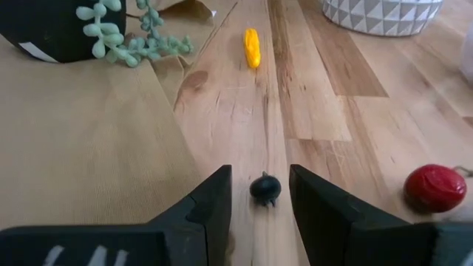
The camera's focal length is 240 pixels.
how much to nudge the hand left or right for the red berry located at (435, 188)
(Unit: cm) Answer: 7.8 to the right
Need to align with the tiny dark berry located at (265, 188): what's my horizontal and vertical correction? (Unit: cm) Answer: 0.1 to the right / 0.8 down
